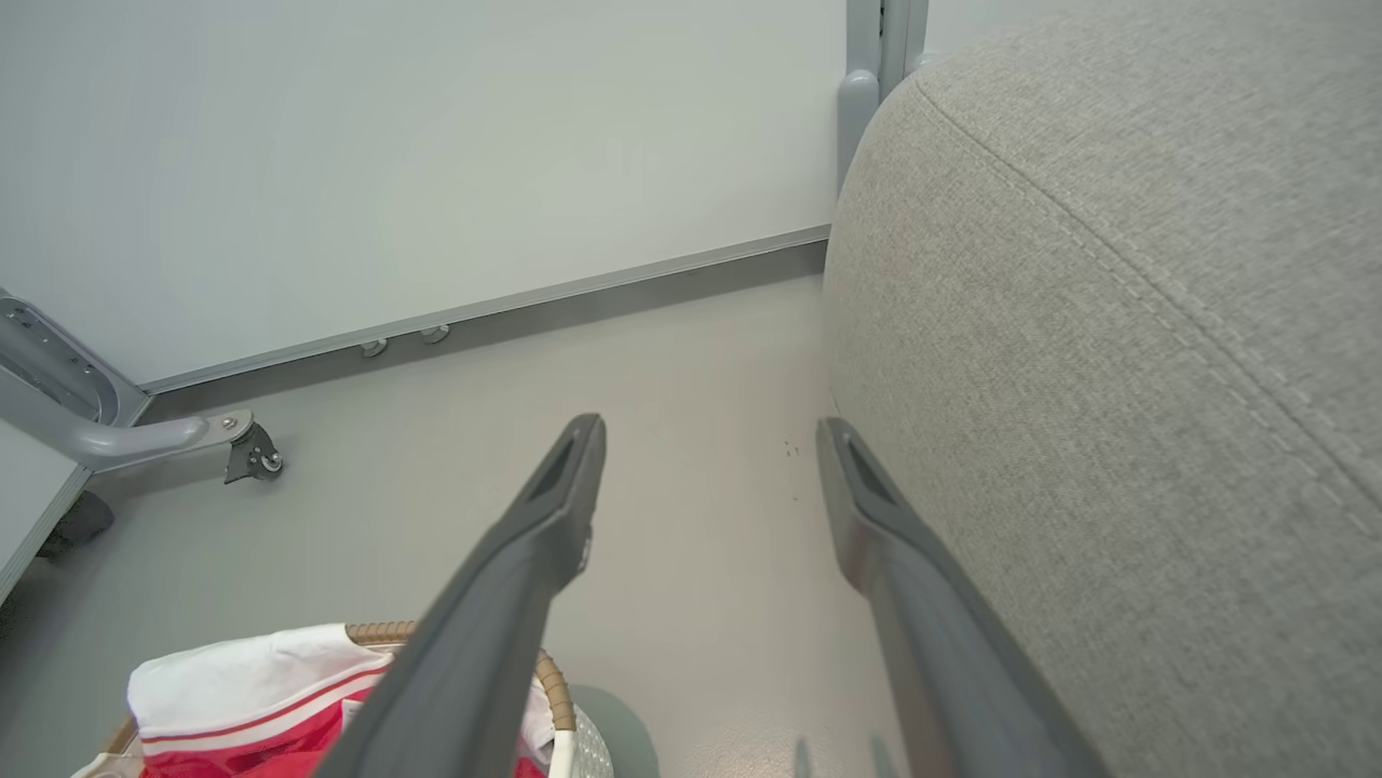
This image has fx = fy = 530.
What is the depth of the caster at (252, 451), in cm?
61.0
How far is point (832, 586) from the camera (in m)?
0.420
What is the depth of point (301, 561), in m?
0.538
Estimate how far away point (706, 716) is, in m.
0.377
